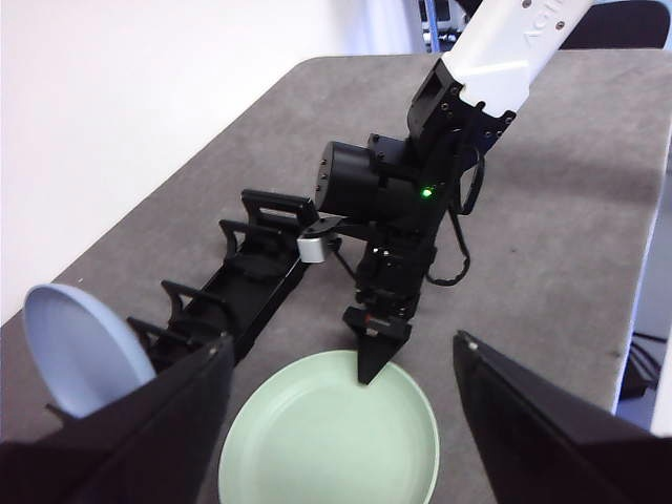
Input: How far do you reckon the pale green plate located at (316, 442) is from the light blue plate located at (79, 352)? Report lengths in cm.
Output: 26.4 centimetres
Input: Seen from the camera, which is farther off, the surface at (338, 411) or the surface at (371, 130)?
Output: The surface at (371, 130)
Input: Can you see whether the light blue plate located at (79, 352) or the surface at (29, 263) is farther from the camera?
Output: The surface at (29, 263)
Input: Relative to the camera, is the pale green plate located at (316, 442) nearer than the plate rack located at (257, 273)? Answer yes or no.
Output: Yes
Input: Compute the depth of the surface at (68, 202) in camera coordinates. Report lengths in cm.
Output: 76.5 centimetres
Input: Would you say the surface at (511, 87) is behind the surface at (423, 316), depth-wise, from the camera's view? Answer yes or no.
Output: No
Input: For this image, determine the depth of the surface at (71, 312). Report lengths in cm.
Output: 46.6 centimetres
